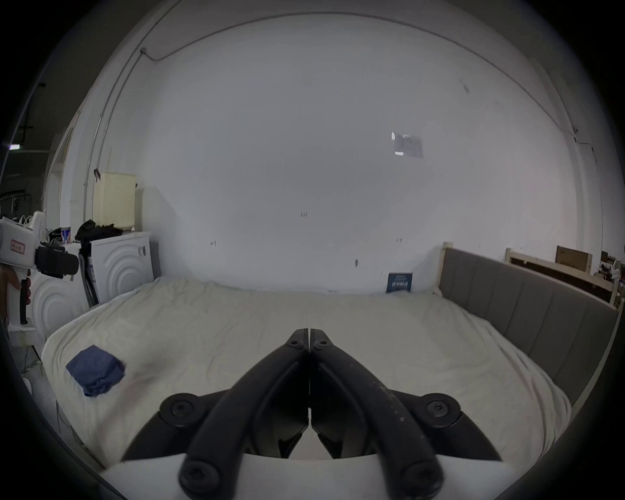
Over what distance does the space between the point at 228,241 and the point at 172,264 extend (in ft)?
2.03

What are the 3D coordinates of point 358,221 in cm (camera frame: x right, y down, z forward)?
(27.8, -17.4, 109.2)

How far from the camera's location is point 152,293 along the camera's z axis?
0.79m

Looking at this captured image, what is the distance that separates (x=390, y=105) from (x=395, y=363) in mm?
1457

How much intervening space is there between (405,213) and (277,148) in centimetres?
91.4

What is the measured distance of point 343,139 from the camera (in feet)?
3.34

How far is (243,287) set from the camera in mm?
1204

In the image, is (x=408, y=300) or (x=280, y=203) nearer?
(x=408, y=300)

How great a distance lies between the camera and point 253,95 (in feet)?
3.24

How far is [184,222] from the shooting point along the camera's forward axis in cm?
117.1

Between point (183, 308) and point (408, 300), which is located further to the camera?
point (408, 300)

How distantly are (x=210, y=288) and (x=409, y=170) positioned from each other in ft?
4.77

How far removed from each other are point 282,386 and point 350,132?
4.154 feet

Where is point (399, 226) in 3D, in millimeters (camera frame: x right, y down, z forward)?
(544, -150, 1078)

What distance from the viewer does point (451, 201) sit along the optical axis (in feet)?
3.34

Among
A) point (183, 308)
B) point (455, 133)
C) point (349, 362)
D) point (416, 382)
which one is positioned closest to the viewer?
point (349, 362)

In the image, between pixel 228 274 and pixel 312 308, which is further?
pixel 228 274

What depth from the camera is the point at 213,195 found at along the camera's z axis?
3.692 ft

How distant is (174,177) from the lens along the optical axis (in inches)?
44.29

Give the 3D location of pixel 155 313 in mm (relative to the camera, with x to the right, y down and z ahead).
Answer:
(-719, 289, 613)

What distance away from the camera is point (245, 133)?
1.04m

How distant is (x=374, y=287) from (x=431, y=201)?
2.263ft

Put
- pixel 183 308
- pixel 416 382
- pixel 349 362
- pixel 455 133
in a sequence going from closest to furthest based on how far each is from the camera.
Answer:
pixel 349 362 < pixel 416 382 < pixel 183 308 < pixel 455 133
